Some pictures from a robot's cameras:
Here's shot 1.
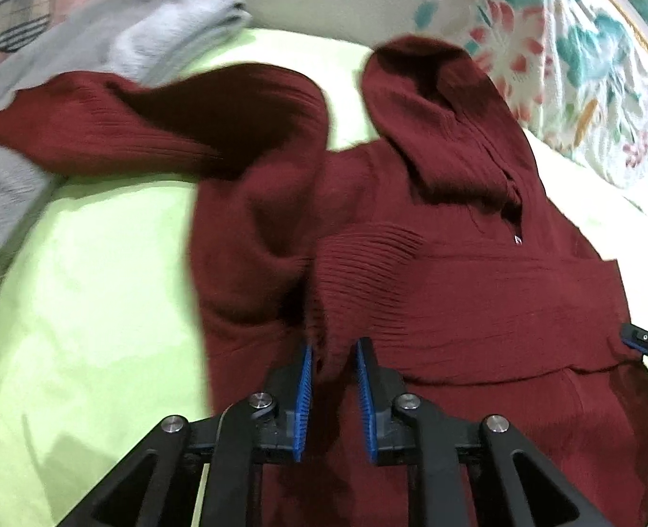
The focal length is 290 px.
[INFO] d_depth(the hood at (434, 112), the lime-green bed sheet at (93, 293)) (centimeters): 14.5
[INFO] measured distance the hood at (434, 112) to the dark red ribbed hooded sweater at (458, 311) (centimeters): 22.0
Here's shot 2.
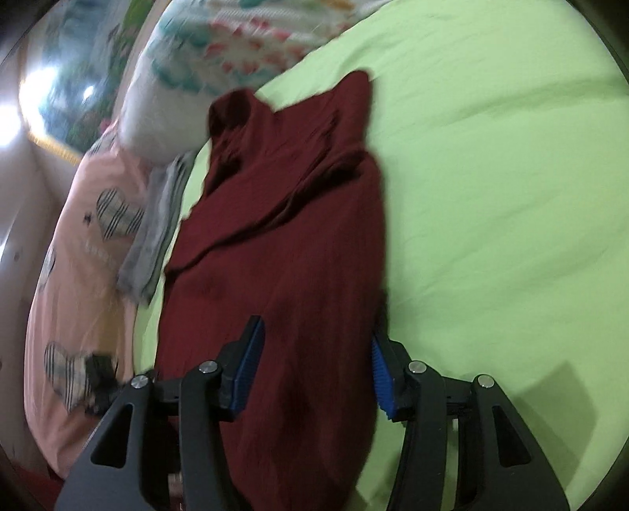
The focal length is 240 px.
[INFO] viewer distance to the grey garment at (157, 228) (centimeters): 62.4
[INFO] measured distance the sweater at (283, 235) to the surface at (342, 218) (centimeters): 9.0
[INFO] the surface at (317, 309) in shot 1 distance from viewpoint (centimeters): 12.1
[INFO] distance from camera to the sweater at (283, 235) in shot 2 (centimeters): 21.4
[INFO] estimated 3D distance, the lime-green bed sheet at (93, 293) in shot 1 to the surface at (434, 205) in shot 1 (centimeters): 23.4
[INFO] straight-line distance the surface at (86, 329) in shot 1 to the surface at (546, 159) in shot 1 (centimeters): 57.7
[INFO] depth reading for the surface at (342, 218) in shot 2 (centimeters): 13.5
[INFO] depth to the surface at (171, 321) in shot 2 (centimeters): 34.5
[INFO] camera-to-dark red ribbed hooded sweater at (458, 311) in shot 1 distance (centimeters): 15.5
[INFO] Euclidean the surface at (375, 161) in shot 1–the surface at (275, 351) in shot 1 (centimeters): 15.9
